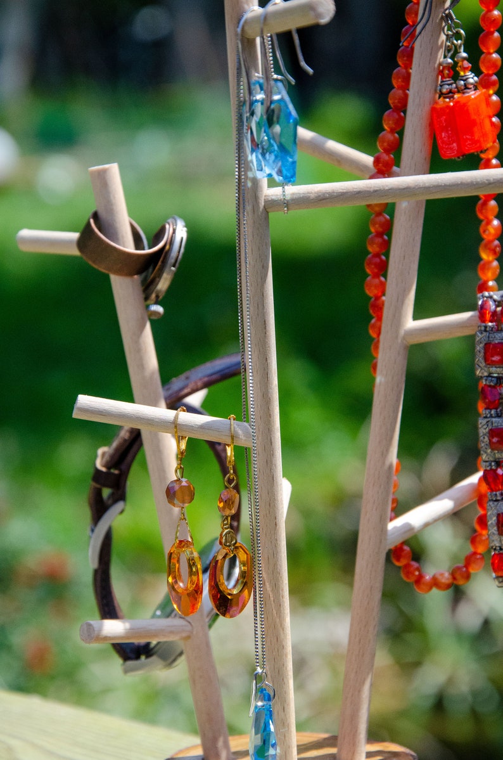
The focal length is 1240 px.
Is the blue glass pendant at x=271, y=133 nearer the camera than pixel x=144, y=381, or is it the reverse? It looks like the blue glass pendant at x=271, y=133 is nearer.
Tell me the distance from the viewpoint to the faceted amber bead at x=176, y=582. I'd estimate 12.8 inches.
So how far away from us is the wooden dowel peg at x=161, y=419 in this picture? About 12.4 inches from the camera.
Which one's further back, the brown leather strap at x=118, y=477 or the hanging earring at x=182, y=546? The brown leather strap, I'd say.
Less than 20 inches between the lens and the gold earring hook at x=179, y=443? yes
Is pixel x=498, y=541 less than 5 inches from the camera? no
